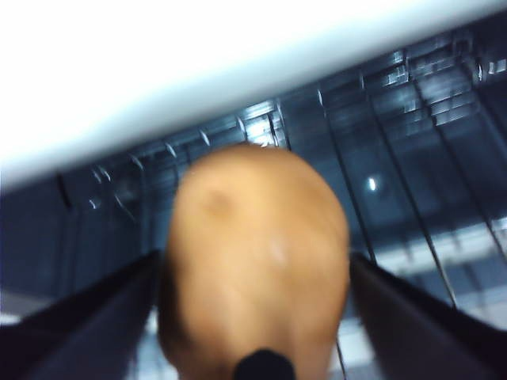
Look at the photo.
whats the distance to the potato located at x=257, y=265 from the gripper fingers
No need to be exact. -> 41 millimeters
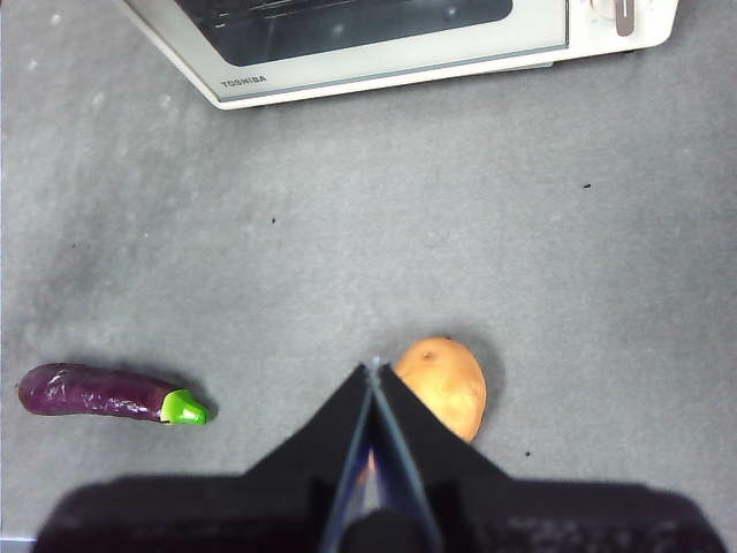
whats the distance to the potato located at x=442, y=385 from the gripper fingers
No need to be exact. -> 173 millimeters
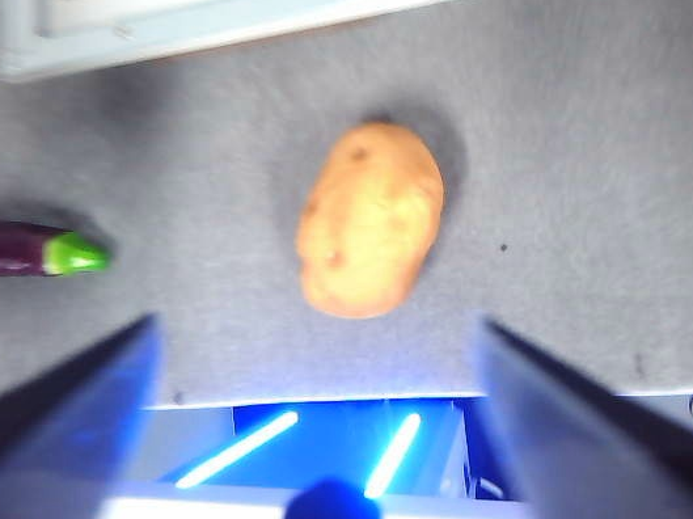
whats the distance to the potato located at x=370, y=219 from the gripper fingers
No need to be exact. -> 124 millimeters
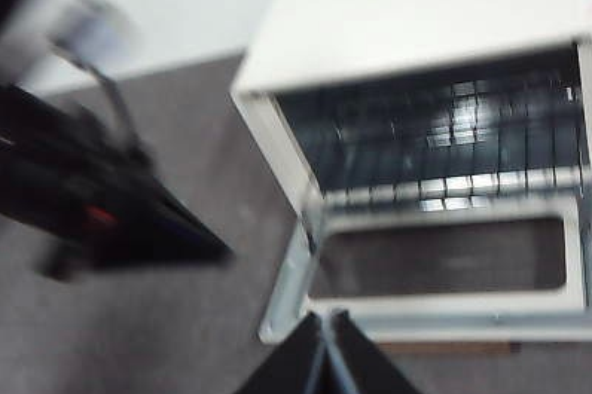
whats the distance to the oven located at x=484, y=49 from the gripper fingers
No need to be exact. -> 406 millimeters
